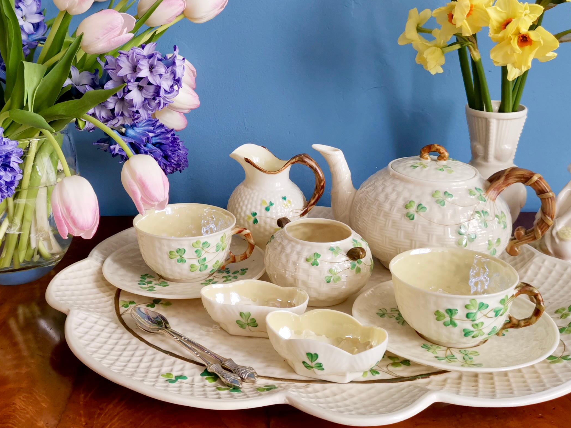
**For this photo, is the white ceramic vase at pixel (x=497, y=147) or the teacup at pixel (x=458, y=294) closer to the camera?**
The teacup.

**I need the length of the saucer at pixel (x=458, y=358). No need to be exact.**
155 mm.

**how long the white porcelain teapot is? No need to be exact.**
192 mm.

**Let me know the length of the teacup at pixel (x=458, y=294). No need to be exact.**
118 mm.

